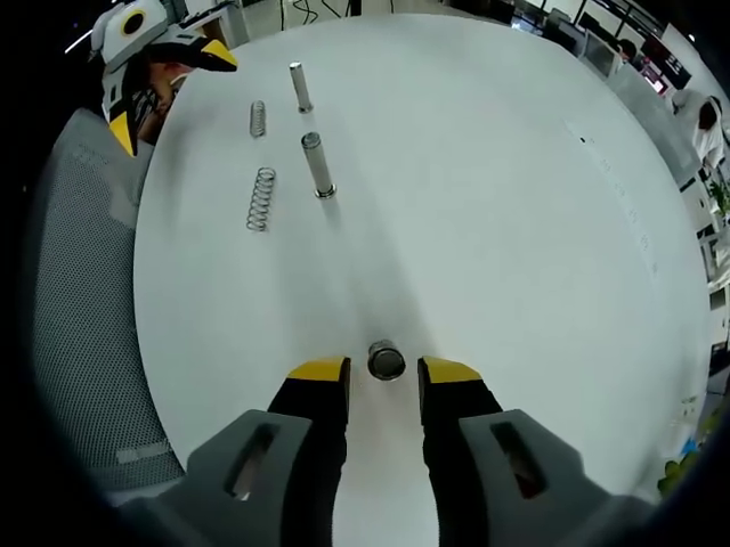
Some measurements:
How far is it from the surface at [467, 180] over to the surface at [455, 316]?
11.9 centimeters
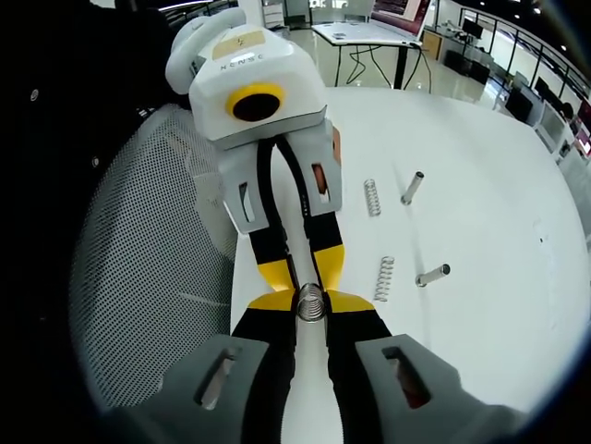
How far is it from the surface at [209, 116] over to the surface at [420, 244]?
26.4 centimeters
